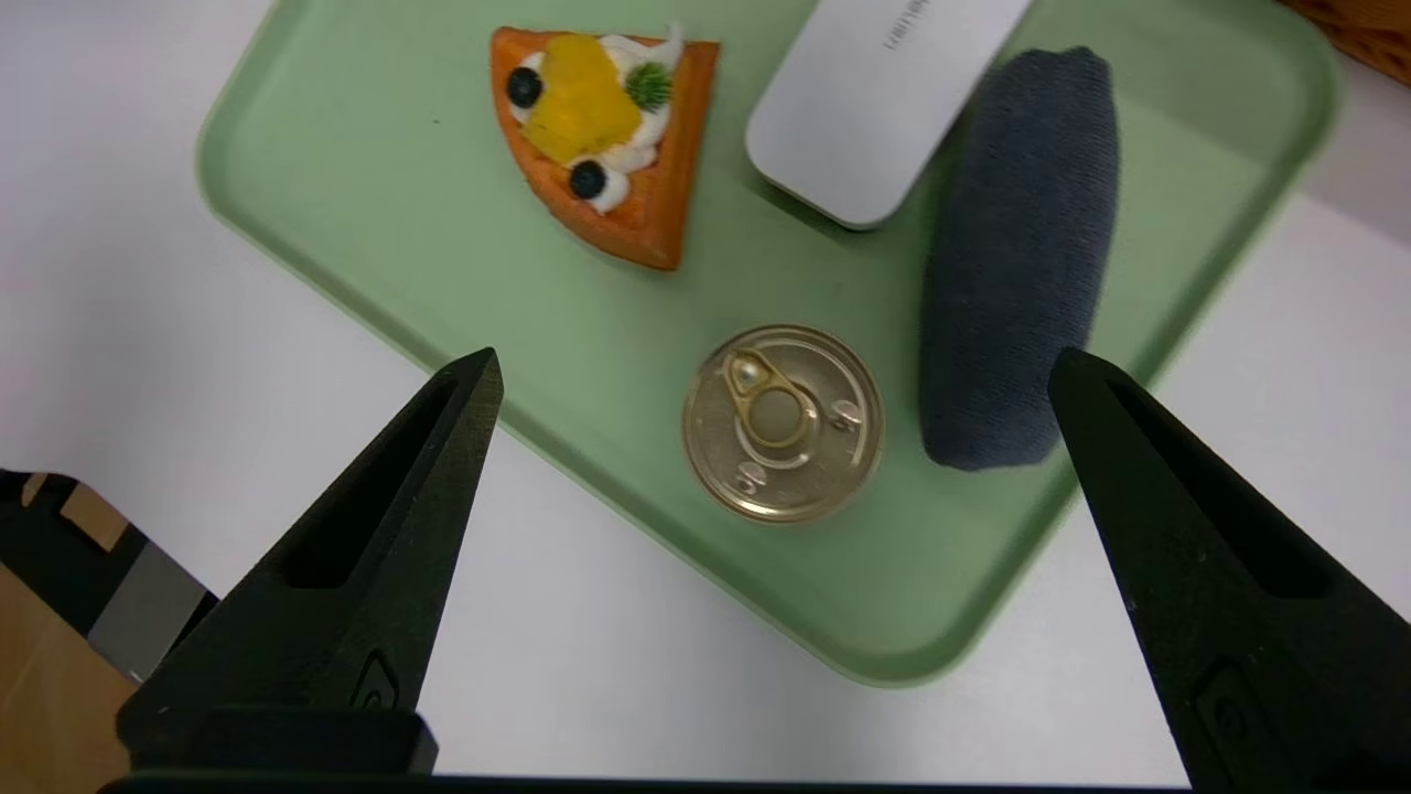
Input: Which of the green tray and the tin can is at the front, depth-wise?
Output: The tin can.
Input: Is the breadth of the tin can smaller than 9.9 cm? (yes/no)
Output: Yes.
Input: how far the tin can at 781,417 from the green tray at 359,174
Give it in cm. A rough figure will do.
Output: 22 cm.
